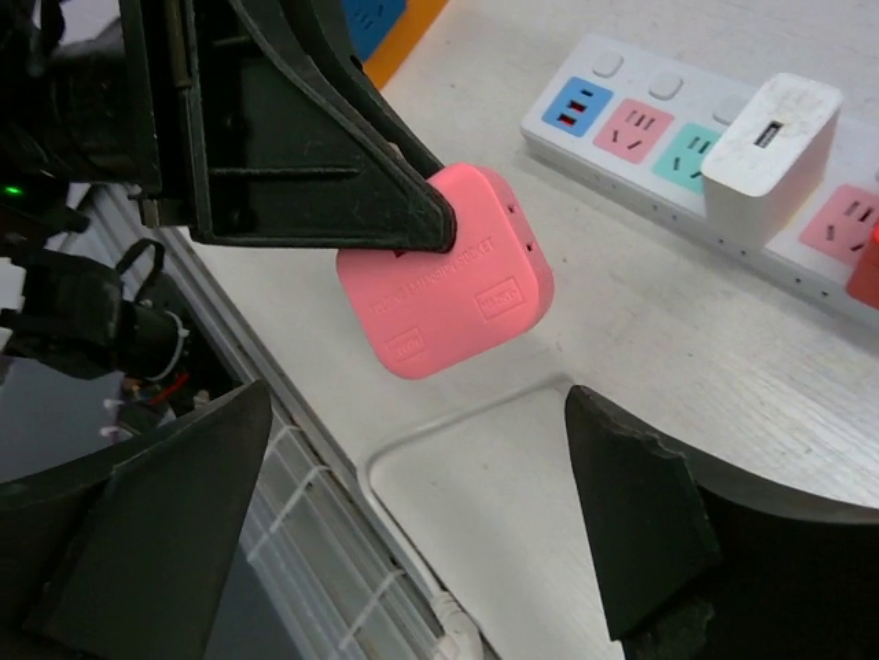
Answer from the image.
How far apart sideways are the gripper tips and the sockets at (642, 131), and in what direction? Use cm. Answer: right by 12.2 cm
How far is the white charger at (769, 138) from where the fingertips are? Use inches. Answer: 7.4 in
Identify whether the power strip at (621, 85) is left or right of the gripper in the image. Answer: right
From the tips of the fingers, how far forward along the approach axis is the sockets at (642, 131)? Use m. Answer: 0.208 m
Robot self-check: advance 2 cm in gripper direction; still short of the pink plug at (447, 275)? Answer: yes
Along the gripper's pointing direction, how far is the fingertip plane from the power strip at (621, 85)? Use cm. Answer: 24.2 cm
